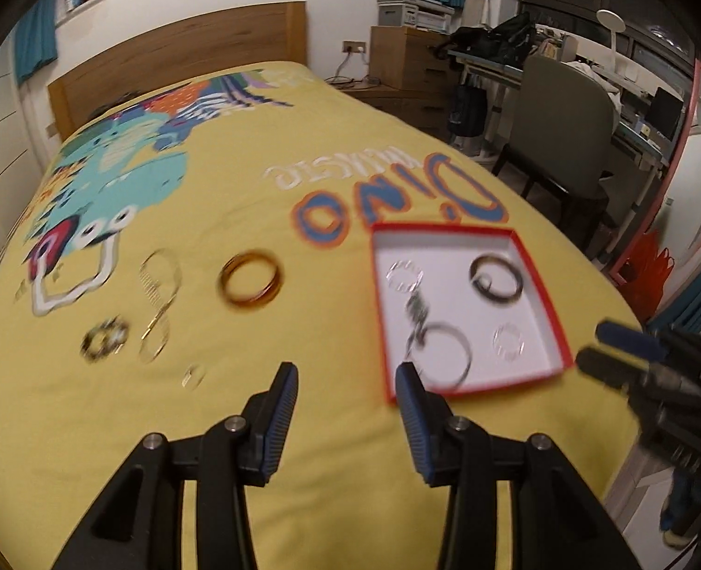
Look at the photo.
[INFO] camera range to the spot at pixel (221, 323): 0.27 m
[INFO] the watch near (416, 309) depth from viewpoint: 0.30 m
[INFO] depth separation the spot at pixel (272, 464) to the chair near (560, 121): 0.57 m
[INFO] the spot at pixel (186, 399) camera depth: 0.22 m
